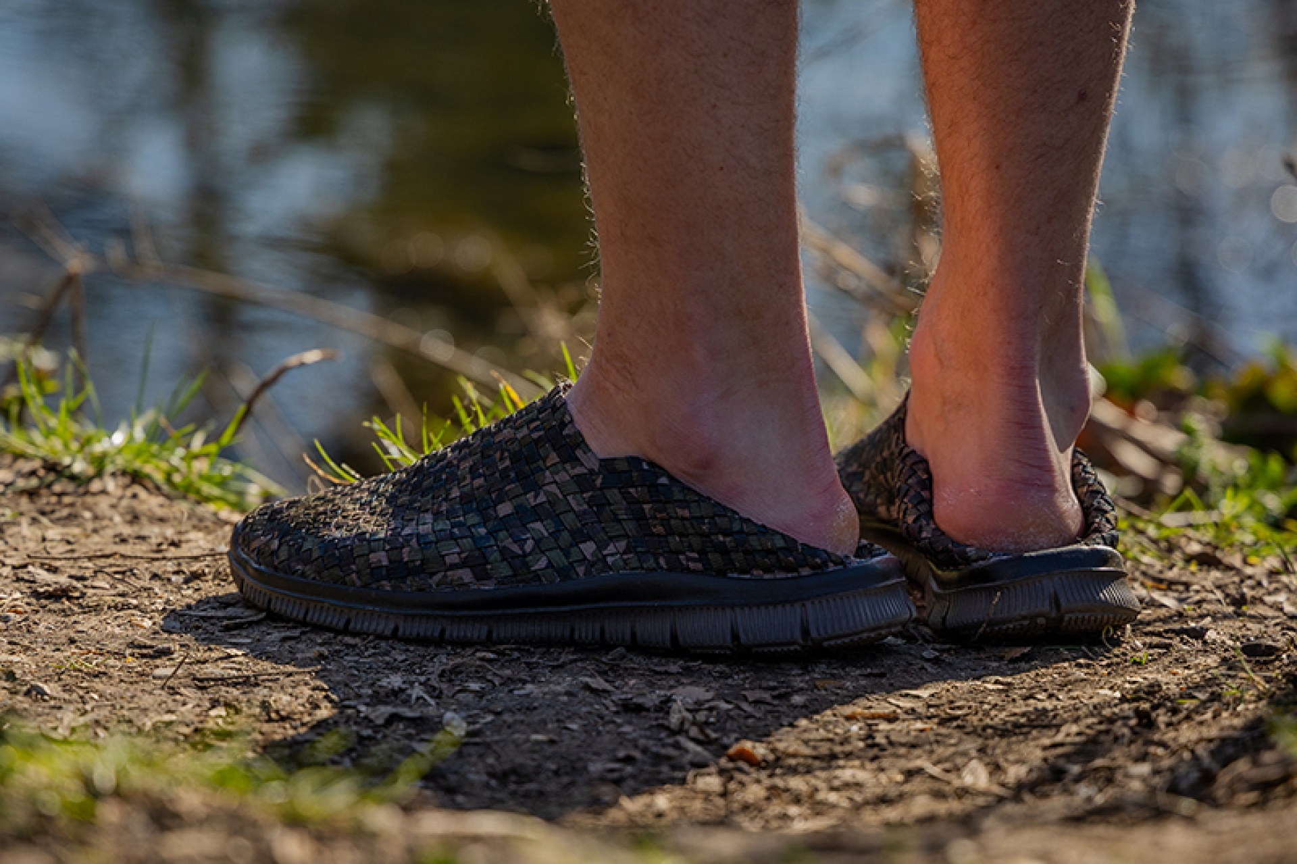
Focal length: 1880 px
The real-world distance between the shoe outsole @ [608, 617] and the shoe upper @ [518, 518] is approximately 5.7 cm.
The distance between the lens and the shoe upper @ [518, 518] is 80.5 cm.
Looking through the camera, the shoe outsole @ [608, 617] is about 79.8 cm away.
